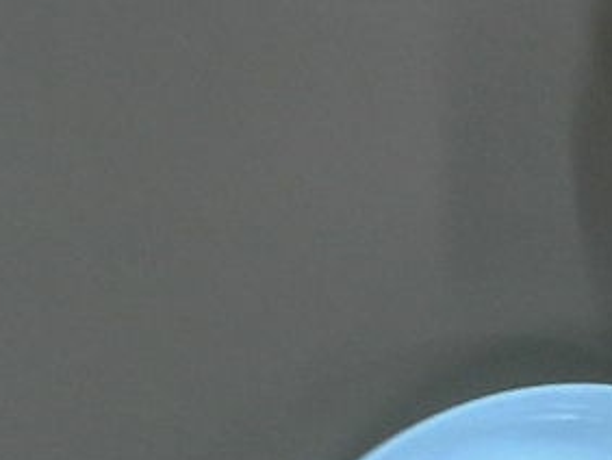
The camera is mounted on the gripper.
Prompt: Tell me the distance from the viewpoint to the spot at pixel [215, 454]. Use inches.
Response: 10.6

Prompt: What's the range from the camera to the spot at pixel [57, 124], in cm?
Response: 26.3

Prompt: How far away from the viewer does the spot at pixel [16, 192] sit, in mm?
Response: 261

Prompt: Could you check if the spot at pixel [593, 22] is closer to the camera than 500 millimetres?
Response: yes

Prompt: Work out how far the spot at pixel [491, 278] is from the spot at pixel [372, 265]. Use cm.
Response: 3.3

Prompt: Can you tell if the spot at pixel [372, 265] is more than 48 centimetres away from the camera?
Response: no

